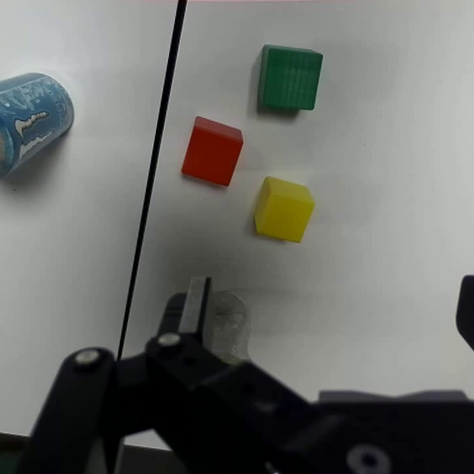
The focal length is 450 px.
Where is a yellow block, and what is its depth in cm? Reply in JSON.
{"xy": [284, 205], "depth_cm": 46.4}
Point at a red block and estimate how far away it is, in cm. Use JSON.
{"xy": [214, 149], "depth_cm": 43.4}
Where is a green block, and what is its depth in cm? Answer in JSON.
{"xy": [290, 68], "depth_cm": 40.5}
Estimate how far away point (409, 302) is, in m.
0.589
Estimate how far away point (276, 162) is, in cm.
49.5
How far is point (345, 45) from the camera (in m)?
0.445
